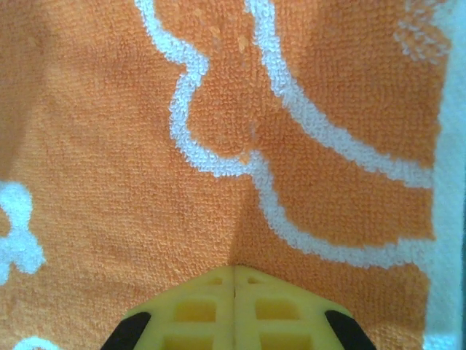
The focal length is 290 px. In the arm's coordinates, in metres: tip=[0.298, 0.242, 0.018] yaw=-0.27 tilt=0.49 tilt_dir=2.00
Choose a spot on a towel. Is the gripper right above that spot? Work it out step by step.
Towel: at (280, 138)
Going straight down, the gripper lands at: (238, 278)
Offset right in the picture ≈ 0.013 m
Offset up in the picture ≈ 0.046 m
Picture right, in the arm's axes = (cos(yaw), sin(yaw)) = (cos(-0.27), sin(-0.27)) = (0.964, -0.267)
Picture up, in the arm's axes = (-sin(yaw), cos(yaw)) = (0.267, 0.964)
Move = offset right · picture right + offset up · picture up = 0.013 · (0.964, -0.267) + 0.046 · (0.267, 0.964) = (0.025, 0.041) m
Target = tip + move = (0.298, 0.242) + (0.025, 0.041) = (0.323, 0.283) m
Length of the move = √(0.025² + 0.041²) = 0.048 m
Lined up (within 0.02 m)? 0.048 ≥ 0.02, so no
